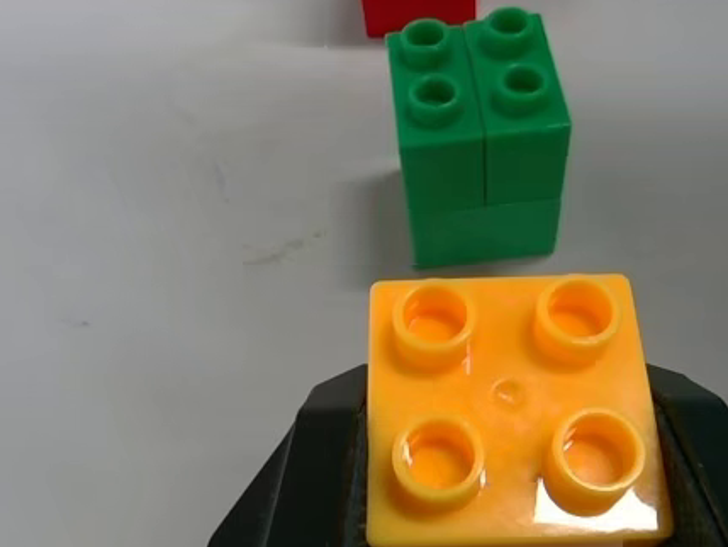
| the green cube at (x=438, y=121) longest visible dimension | 37 mm |
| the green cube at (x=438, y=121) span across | 15 mm |
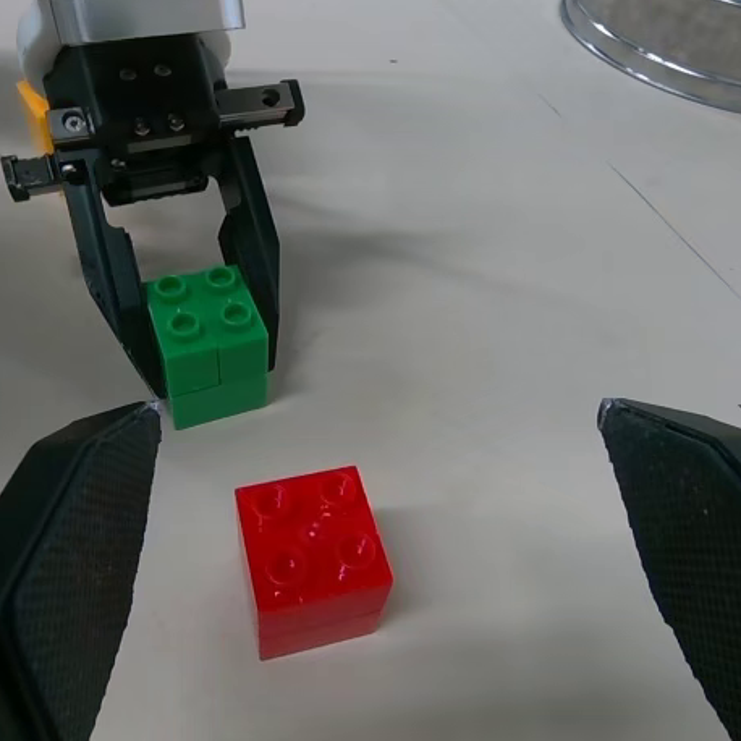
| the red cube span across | 29 mm |
